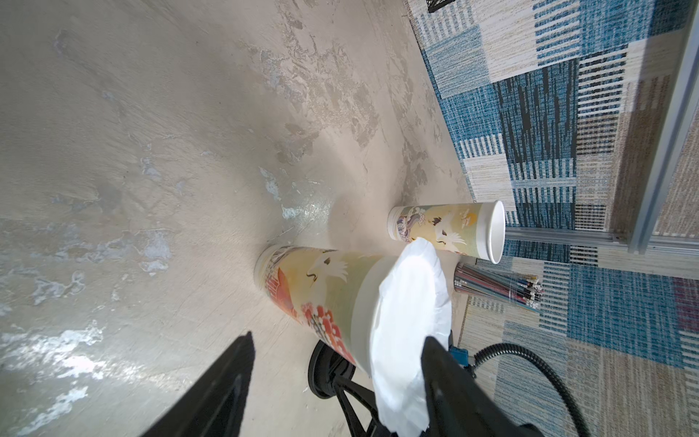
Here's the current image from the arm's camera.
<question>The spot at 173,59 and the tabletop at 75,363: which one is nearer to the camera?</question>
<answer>The tabletop at 75,363.</answer>
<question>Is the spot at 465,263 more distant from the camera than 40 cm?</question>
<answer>Yes.</answer>
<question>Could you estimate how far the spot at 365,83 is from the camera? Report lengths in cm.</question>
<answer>Around 39.2 cm.</answer>
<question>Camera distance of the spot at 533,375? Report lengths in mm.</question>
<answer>Around 686 mm.</answer>
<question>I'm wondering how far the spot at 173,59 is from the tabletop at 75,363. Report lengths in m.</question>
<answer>Around 0.233 m.</answer>
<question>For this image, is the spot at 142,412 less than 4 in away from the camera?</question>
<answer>No.</answer>
